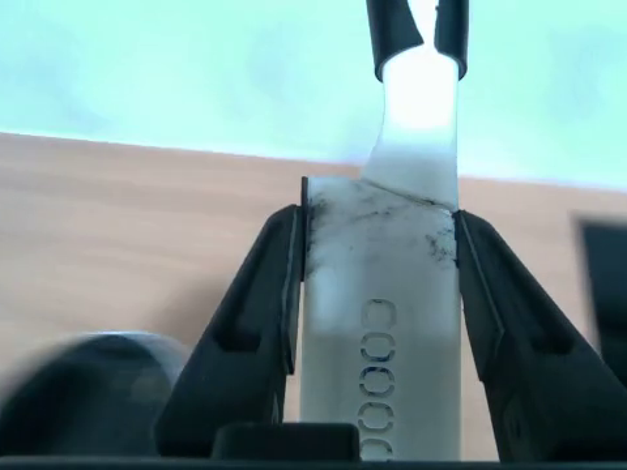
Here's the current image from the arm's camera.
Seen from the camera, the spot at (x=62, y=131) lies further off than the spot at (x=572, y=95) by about 33.5 cm.
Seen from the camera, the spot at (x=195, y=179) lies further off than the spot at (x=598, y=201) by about 16.0 cm.
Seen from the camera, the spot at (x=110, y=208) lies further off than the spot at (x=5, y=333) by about 15.2 cm.
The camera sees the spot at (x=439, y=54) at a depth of 13.8 cm.
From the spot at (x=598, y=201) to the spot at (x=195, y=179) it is 65.8 cm.
